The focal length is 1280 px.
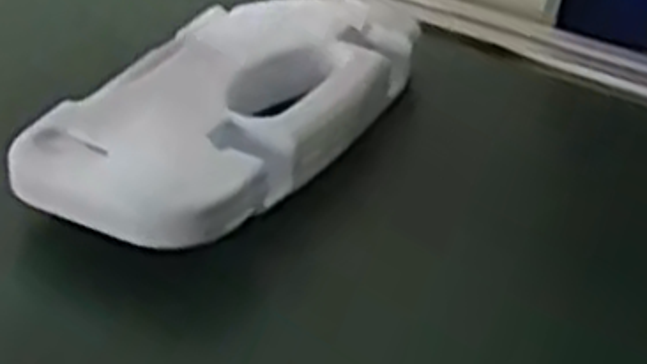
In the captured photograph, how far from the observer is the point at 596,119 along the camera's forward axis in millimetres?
1007

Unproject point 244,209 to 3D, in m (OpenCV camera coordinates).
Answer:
(-0.037, 0.013, 0.601)

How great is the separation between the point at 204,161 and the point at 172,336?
0.276ft

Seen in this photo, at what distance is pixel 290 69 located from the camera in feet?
2.302

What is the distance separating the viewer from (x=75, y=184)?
23.44 inches

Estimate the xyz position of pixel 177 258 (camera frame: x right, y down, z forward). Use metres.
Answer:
(-0.067, 0.035, 0.583)

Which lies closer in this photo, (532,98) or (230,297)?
(230,297)

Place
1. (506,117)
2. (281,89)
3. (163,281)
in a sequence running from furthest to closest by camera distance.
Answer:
(506,117), (281,89), (163,281)

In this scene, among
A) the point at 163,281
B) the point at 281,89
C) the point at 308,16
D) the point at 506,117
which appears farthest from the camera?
the point at 506,117

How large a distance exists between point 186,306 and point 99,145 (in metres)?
0.097

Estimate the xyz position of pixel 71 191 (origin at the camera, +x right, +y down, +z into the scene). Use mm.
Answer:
(-118, 5, 594)

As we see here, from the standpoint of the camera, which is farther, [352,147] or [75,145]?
[352,147]

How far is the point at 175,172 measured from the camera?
593 millimetres

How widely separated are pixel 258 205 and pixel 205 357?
0.080m

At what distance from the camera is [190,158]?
600 millimetres

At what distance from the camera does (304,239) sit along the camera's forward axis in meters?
0.630

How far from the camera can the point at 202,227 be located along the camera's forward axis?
0.583 metres

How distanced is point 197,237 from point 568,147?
1.619 feet

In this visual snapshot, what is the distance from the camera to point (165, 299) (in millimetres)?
573

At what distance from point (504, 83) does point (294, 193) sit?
15.17 inches

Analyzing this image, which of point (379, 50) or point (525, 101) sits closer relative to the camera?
point (379, 50)

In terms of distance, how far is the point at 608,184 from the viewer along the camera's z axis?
1019 mm
